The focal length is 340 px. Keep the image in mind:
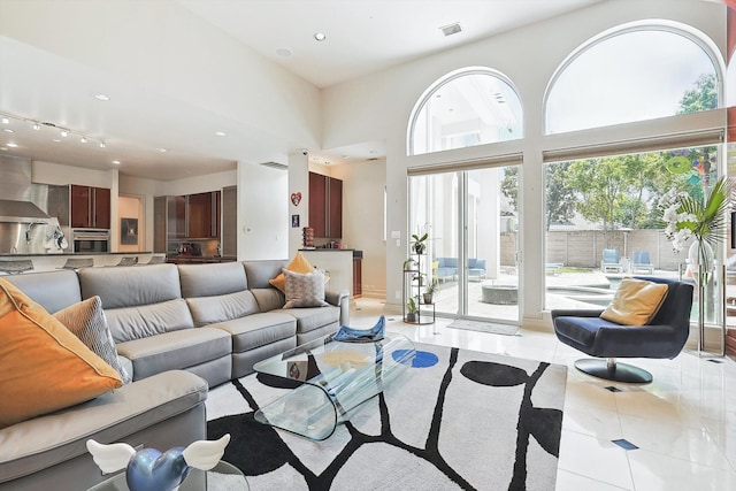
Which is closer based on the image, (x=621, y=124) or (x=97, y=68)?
(x=97, y=68)

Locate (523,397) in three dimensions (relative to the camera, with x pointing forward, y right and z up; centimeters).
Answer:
(248, 115, -112)

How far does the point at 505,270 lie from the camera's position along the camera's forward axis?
4.91 meters

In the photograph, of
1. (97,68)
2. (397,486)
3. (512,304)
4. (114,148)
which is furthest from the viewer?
(114,148)

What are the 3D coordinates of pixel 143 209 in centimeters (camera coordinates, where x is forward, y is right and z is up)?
(895, -599, 95)

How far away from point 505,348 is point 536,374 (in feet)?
2.42

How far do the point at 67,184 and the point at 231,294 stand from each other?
656 cm

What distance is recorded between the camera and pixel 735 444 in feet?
6.25

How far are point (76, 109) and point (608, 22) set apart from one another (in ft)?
22.1

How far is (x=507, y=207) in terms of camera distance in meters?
4.86

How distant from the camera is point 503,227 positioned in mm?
4922

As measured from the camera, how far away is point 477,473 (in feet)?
5.49

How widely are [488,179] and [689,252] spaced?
242 cm

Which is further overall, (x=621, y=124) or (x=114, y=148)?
(x=114, y=148)

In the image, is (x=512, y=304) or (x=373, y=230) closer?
(x=512, y=304)

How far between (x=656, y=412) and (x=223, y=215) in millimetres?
7795

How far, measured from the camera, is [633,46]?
407 centimetres

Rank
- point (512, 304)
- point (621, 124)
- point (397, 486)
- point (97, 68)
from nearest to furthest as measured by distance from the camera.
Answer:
point (397, 486) → point (97, 68) → point (621, 124) → point (512, 304)

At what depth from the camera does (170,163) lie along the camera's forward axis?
7414 millimetres

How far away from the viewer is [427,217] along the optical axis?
5.60 meters

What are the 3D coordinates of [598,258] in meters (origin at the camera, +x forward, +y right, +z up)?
(4.36, 2.99, -0.16)

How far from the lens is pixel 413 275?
17.7 feet

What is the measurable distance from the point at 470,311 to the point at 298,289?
2.79 meters
